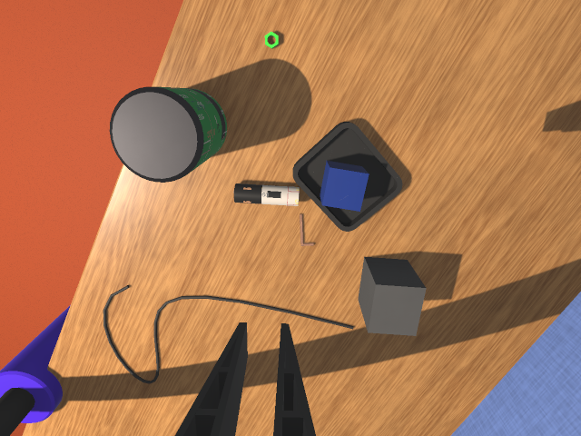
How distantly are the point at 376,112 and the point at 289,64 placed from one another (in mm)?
102

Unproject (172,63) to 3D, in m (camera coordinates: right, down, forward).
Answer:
(-0.119, -0.156, 0.365)

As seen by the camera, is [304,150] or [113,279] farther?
[113,279]

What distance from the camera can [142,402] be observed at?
51.0cm

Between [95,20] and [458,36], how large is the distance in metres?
1.188

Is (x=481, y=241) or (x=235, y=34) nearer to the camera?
(x=235, y=34)

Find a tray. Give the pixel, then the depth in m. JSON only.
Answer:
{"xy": [349, 152], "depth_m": 0.388}

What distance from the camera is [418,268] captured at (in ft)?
1.427

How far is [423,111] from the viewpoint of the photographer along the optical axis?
376 millimetres

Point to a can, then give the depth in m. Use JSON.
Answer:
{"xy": [166, 131], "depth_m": 0.279}

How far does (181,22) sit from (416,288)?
35.3 cm

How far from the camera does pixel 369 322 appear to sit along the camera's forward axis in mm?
383

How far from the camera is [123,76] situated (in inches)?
46.78

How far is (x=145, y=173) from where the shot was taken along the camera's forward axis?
290mm

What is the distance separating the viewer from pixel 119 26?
114.0 centimetres

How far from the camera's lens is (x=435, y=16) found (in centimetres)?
34.8

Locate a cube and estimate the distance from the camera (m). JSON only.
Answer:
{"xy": [343, 185], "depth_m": 0.360}

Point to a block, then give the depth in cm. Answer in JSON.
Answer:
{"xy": [390, 296], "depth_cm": 37.2}

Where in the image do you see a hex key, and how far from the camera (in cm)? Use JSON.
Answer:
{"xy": [301, 232], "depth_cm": 41.9}

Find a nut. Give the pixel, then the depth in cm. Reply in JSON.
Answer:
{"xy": [267, 37], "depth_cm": 35.0}

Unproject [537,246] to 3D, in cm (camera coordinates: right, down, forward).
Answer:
(29.0, 3.4, 42.3)

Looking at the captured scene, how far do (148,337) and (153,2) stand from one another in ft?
3.512

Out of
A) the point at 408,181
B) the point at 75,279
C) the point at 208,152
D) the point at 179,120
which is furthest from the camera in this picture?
the point at 75,279
